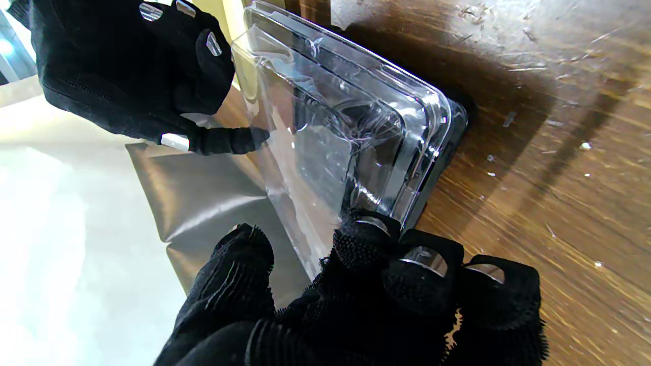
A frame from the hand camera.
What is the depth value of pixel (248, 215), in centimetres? Roughly 48.4 cm.
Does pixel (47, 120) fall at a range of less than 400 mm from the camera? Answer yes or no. No.
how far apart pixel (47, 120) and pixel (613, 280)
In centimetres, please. Roughly 101.1 cm.
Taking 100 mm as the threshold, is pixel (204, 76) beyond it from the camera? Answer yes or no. Yes.
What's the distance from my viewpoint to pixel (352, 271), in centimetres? Roughly 9.7 cm.
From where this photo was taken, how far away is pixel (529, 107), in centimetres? Roughly 12.4 cm.
